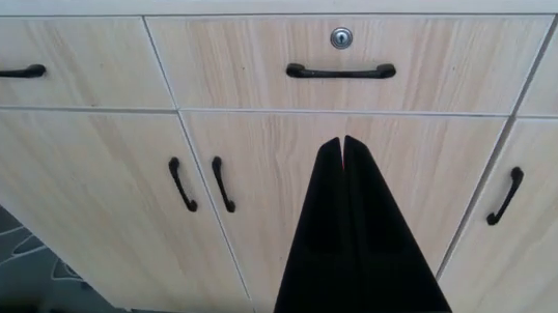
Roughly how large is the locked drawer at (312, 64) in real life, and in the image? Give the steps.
Real size ≈ 35.2 cm
Opposite edges: (163, 64), (531, 64)
Apparent size = 531 - 163 = 368 px
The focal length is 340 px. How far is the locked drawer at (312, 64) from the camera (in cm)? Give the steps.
Depth = focal length · real size / apparent size = 340 · 35.2 / 368 = 32.5 cm
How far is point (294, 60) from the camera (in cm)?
31.5
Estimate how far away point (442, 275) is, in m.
0.668
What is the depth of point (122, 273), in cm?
70.9
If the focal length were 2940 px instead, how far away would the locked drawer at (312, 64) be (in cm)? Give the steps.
Depth = focal length · real size / apparent size = 2940 · 35.2 / 368 = 281.2 cm
